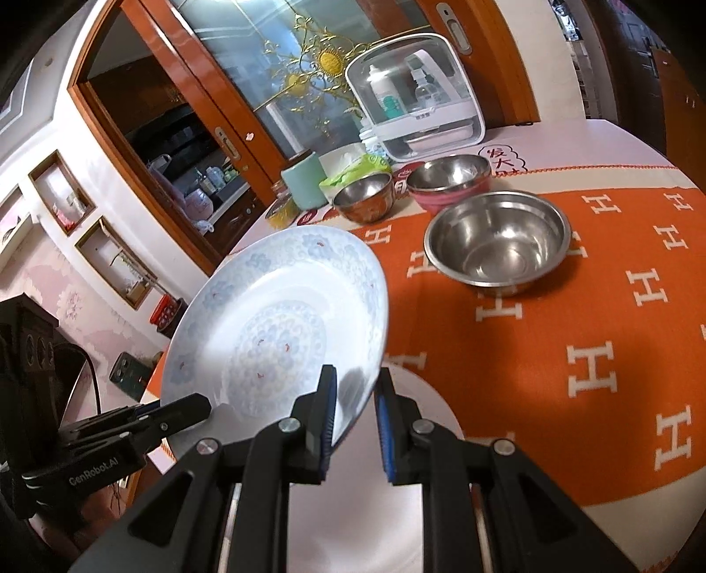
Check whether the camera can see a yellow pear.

Nope.

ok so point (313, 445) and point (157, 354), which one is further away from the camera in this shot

Point (157, 354).

